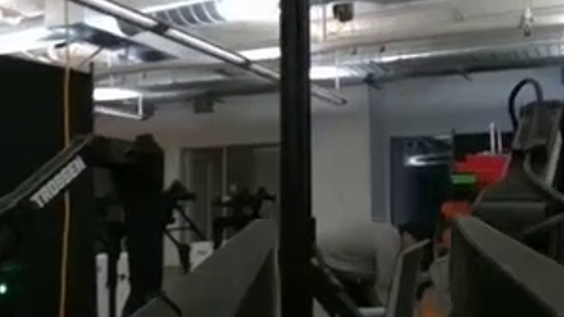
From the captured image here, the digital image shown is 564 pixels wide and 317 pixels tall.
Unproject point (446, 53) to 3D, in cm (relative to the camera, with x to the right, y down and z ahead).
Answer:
(130.5, -83.2, 479.8)

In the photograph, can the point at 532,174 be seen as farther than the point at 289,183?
No

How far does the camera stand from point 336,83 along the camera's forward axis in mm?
5223

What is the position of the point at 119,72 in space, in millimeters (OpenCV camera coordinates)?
(-1376, -733, 5242)

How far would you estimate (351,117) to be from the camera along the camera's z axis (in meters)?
5.144

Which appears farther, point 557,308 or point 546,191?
point 546,191

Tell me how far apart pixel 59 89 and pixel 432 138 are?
10.712ft

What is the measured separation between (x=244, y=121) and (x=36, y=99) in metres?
2.726

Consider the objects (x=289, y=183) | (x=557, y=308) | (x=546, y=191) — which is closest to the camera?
(x=557, y=308)

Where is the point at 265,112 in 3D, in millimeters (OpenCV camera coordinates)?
(-135, -383, 5054)

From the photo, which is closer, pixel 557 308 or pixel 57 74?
pixel 557 308

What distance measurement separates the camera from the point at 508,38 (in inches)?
183.54

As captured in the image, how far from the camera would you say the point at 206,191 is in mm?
5066

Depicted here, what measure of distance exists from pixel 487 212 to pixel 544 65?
462.2cm

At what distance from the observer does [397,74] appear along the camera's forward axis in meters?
5.074

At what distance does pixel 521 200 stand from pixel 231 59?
461.7cm

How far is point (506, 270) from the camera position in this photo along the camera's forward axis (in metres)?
0.081

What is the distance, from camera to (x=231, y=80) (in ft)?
16.926

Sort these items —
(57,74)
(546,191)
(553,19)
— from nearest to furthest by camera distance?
1. (546,191)
2. (57,74)
3. (553,19)

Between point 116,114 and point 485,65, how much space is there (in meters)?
3.128

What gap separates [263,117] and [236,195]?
26.26 inches

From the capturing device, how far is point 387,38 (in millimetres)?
4928

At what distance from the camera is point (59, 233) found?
2.475 meters
